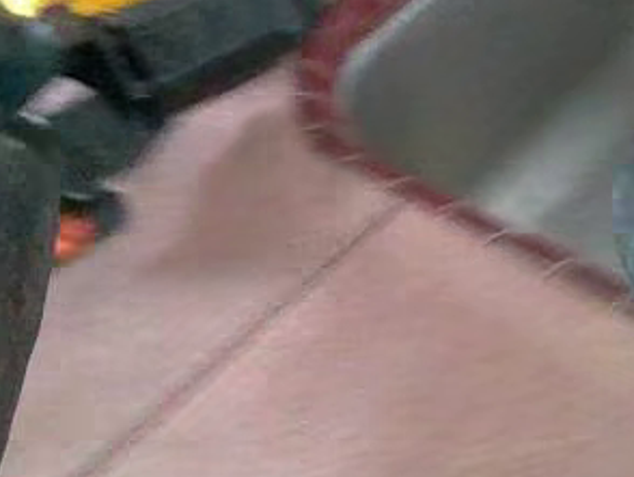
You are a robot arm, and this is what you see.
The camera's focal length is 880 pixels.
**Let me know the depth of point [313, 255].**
25.0 cm.

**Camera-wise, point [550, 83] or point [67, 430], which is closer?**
Point [67, 430].

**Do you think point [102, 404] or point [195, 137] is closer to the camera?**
Point [102, 404].

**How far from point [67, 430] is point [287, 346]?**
6.1 cm.

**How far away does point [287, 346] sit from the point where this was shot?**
23.0 cm.

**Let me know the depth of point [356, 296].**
23.7 cm.

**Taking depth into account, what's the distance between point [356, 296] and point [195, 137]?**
9.8 cm.

